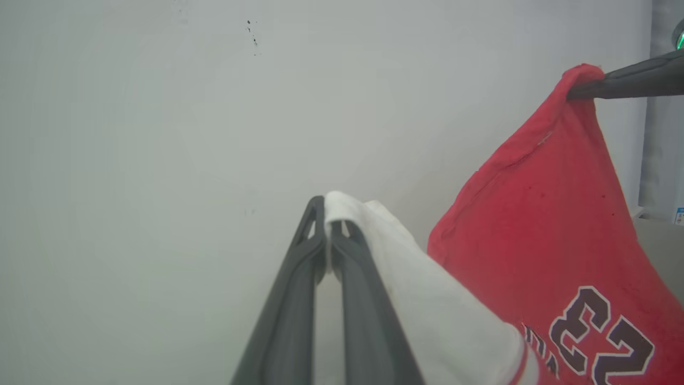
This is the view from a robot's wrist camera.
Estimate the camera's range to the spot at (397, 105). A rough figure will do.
0.49 metres, roughly.

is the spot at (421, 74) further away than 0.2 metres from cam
yes

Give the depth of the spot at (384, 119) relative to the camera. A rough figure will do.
Approximately 0.49 metres.

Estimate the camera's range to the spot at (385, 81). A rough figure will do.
It's 0.47 metres away.

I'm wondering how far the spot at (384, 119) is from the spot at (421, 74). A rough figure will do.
Best guess: 0.11 metres.

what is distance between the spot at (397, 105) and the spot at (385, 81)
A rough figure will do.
About 0.05 metres apart.

